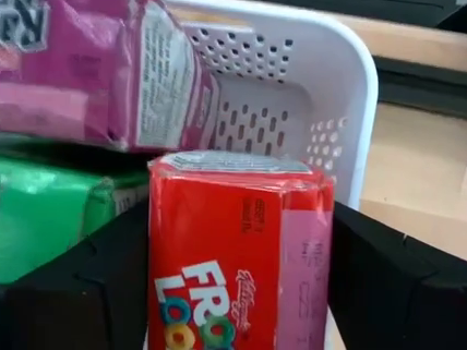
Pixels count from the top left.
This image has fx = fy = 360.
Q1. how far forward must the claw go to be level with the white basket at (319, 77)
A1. ~6.9 centimetres.

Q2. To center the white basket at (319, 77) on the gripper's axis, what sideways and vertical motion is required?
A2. Right: 4.0 centimetres / up: 3.1 centimetres.

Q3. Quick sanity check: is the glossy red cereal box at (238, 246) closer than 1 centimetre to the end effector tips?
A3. No.

